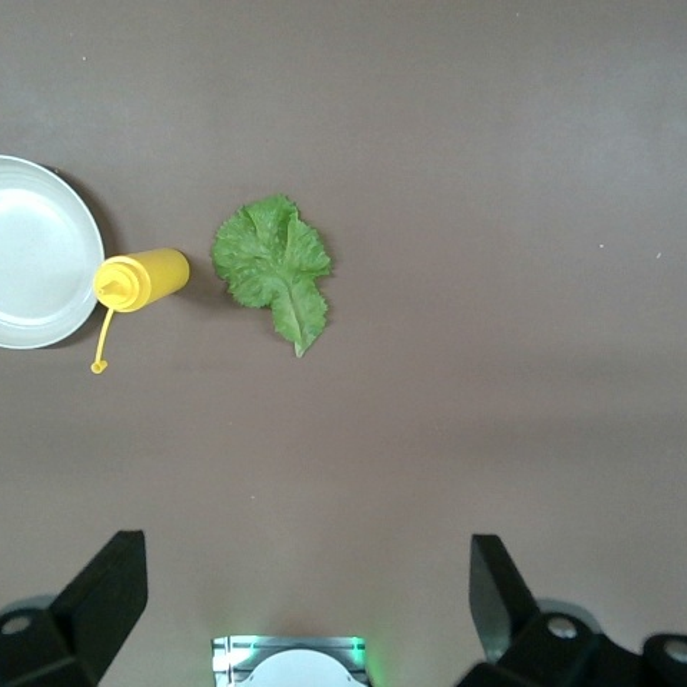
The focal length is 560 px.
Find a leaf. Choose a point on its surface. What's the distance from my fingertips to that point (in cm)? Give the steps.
Where the fingertips would meet: at (313, 547), depth ≈ 16.4 cm
Leaf: at (268, 254), depth ≈ 58.0 cm
Ahead = object depth - fingertip depth = 58.0 - 16.4 = 41.6 cm
Right of the fingertips ≈ -7.4 cm
Down from the fingertips ≈ -15.6 cm
Distance = √(ahead² + right² + down²) = √(41.6² + (-7.4)² + (-15.6)²) = 45.0 cm
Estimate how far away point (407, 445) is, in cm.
64.7
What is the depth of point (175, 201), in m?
0.583
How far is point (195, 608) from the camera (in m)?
0.695
